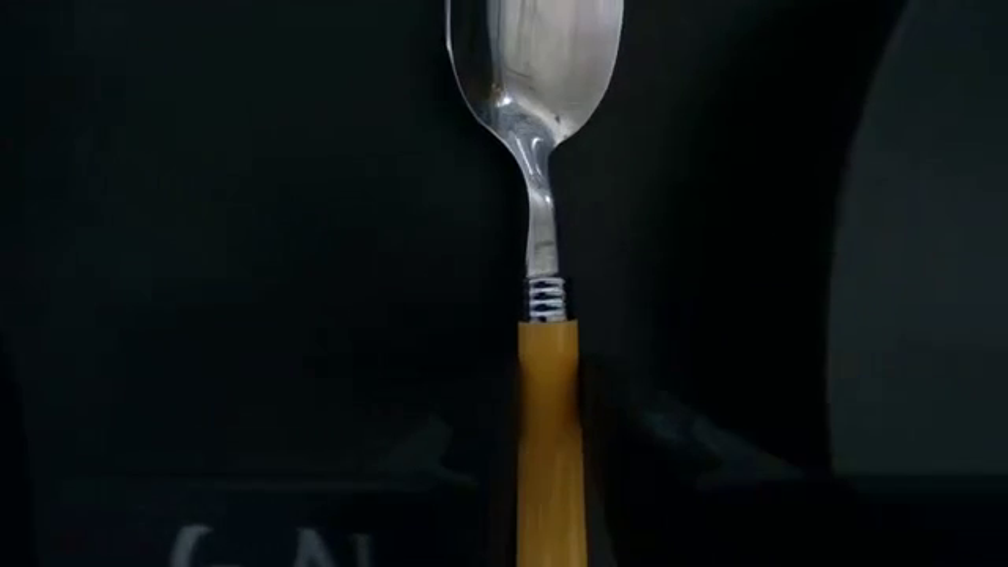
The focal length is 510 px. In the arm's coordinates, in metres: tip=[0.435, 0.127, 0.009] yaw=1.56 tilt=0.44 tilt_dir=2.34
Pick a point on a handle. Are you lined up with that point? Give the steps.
Handle: pixel (550, 441)
Spot straight below the gripper: (554, 376)
Error right in the image ≈ -0.003 m
Error up in the image ≈ -0.012 m
Image right, in the arm's axes = (cos(yaw), sin(yaw)) = (cos(1.56), sin(1.56)) = (0.011, 1.000)
Image up, in the arm's axes = (-sin(yaw), cos(yaw)) = (-1.000, 0.011)
Move = error right × image right + error up × image up = -0.003 × (0.011, 1.000) + (-0.012) × (-1.000, 0.011) = (0.012, -0.003) m
Goal = tip + move = (0.435, 0.127) + (0.012, -0.003) = (0.447, 0.124) m
Length of the move = √(0.012² + (-0.003)²) = 0.012 m
Lined up (within 0.02 m)? 0.012 < 0.02, so yes
